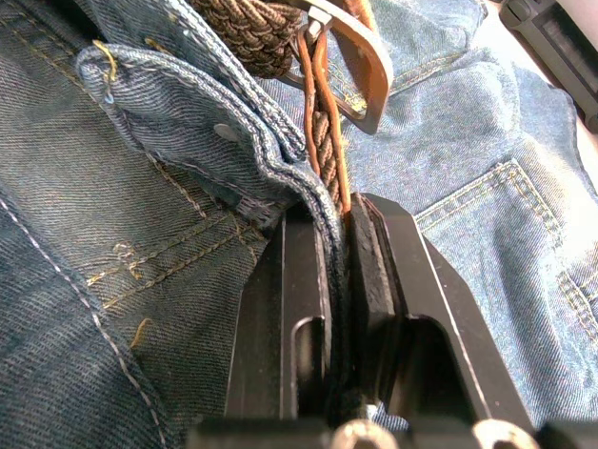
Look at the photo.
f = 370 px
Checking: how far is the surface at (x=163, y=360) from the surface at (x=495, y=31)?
379 mm
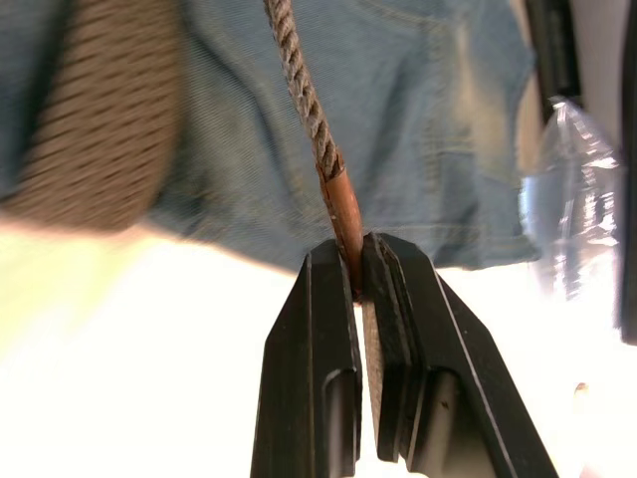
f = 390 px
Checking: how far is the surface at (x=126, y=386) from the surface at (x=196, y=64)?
117 mm
